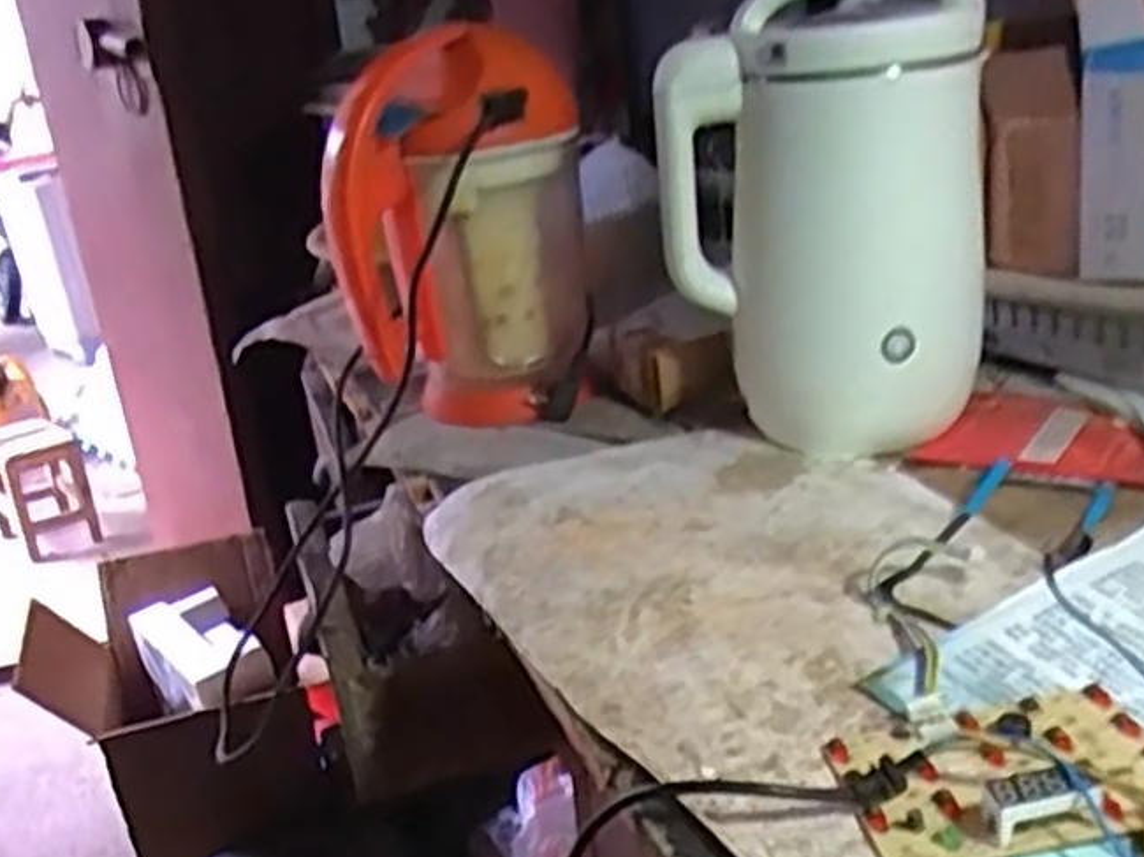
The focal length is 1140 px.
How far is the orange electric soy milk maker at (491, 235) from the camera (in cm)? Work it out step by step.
Endpoints: (440, 23), (466, 426)
True size ≈ 31.9 cm
Size in the image = sqrt((466 - 440)^2 + (426 - 23)^2) = 404 px
Depth = focal length * true size / size in the image = 1140 * 31.9 / 404 = 90.0 cm
